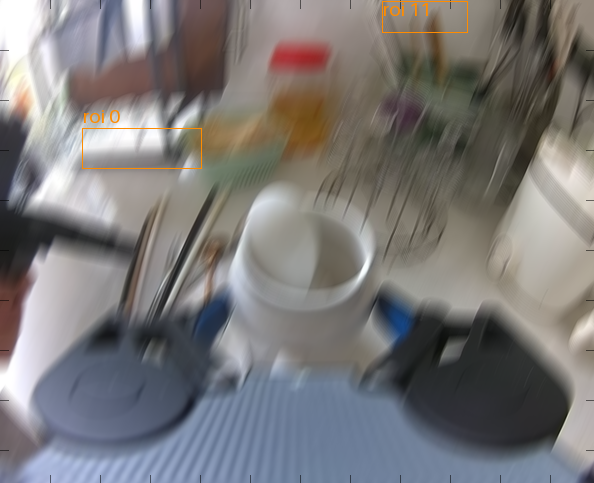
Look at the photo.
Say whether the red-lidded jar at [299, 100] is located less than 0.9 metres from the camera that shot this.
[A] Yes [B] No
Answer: [A] Yes
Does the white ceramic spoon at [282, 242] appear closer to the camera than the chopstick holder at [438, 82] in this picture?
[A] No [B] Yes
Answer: [B] Yes
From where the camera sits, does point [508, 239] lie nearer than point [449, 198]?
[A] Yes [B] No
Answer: [A] Yes
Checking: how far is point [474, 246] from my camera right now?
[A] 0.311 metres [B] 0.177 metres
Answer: [A] 0.311 metres
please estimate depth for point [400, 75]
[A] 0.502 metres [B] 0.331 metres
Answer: [B] 0.331 metres
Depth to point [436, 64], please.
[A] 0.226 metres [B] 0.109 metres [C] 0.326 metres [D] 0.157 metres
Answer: [C] 0.326 metres
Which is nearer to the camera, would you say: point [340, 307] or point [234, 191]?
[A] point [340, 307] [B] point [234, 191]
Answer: [A] point [340, 307]
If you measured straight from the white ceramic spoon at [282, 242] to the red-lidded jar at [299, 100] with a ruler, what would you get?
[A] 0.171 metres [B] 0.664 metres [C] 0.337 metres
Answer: [C] 0.337 metres
